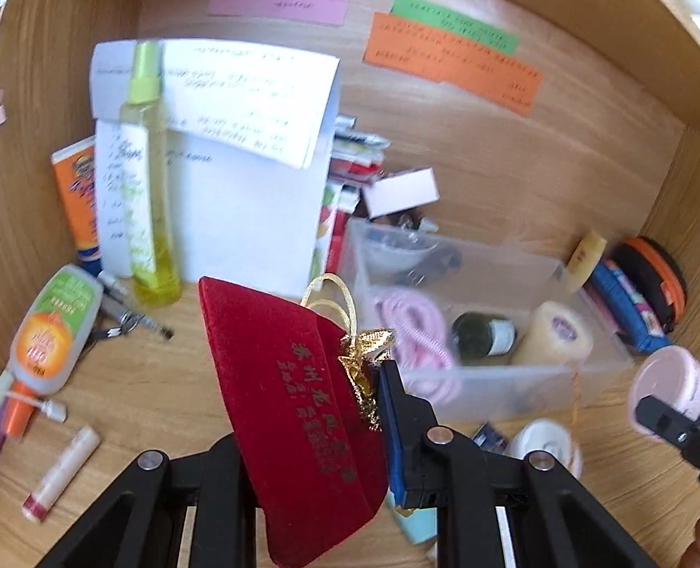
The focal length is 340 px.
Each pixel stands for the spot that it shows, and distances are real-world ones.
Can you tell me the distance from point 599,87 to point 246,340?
496 millimetres

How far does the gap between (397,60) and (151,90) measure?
0.247 metres

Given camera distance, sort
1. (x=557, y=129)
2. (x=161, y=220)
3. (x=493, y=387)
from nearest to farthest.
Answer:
(x=493, y=387), (x=161, y=220), (x=557, y=129)

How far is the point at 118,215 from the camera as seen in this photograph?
9.77 inches

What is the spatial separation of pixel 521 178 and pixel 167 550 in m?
0.468

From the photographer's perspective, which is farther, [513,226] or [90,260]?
[513,226]

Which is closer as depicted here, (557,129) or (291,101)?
(291,101)

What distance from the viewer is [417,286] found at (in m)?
0.348

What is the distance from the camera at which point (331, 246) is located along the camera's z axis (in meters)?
0.308

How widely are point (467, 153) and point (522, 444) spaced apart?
318 mm

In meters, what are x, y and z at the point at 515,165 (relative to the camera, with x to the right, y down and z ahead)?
(0.211, -0.151, 0.372)

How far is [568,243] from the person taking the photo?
445 millimetres

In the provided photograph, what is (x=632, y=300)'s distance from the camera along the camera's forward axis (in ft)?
1.125

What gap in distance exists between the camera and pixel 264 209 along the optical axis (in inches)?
10.28

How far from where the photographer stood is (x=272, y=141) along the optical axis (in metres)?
0.186

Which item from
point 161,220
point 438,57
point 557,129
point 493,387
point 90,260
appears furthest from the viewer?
point 557,129

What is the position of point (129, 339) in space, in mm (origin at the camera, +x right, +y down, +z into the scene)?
(-177, 45, 227)

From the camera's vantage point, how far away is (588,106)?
313 mm

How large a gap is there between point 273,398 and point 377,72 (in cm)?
34.2

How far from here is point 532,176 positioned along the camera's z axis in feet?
1.247

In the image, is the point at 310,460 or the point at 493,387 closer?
the point at 310,460

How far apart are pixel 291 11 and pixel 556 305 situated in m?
0.390

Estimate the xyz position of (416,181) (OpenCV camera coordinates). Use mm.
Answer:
(65, -100, 313)
